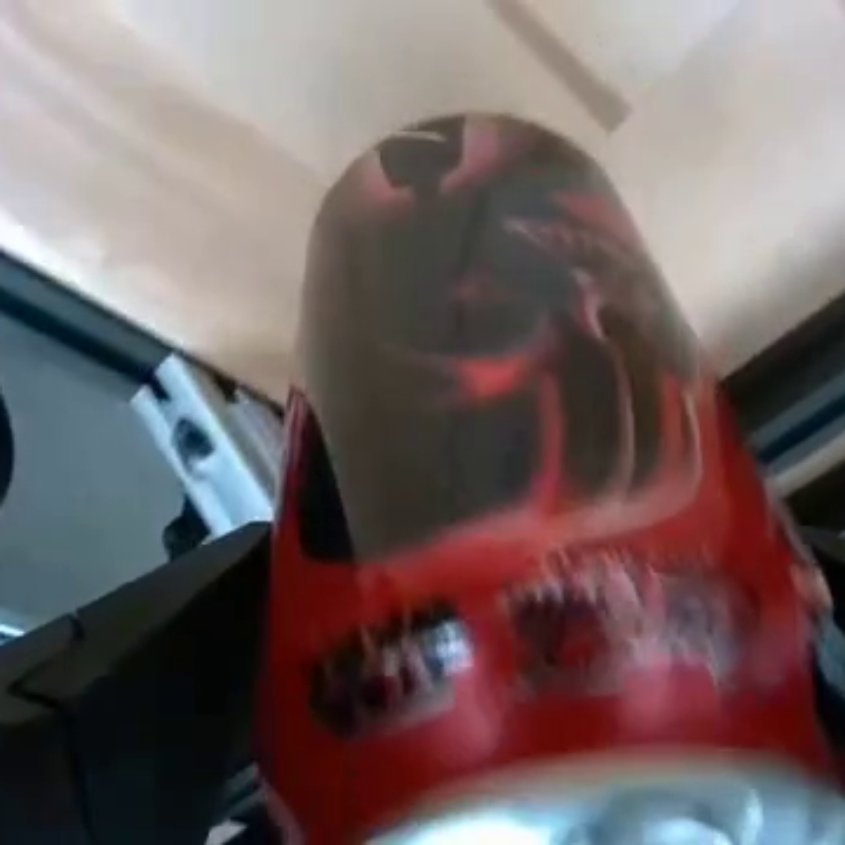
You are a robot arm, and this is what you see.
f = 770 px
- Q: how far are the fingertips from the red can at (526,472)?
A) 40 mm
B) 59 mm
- A
